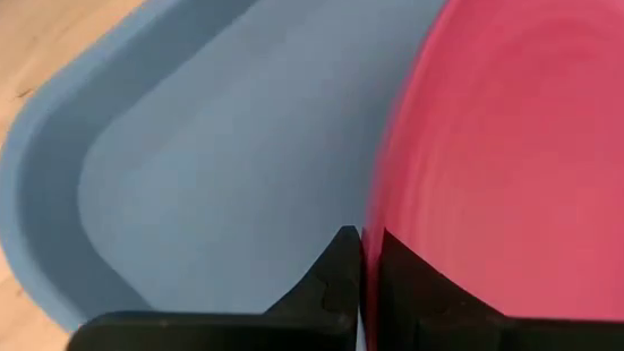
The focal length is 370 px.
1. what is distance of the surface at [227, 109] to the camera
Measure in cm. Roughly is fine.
Depth: 18cm.
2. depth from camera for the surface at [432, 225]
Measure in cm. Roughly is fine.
Its depth is about 11cm.
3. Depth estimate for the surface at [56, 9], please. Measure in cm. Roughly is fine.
About 18cm.
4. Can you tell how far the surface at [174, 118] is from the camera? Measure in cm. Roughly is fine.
Its depth is about 18cm.
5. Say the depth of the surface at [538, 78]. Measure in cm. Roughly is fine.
It's about 12cm away.
